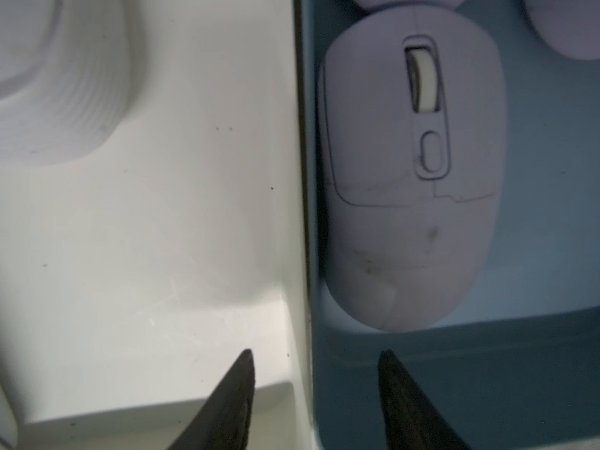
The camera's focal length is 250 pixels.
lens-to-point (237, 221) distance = 0.11 metres.
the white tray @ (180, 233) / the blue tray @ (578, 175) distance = 0.18 metres.
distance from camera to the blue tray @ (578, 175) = 0.11 metres.
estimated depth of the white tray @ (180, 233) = 0.11 metres.
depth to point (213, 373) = 0.13 metres.
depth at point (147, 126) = 0.09 metres.
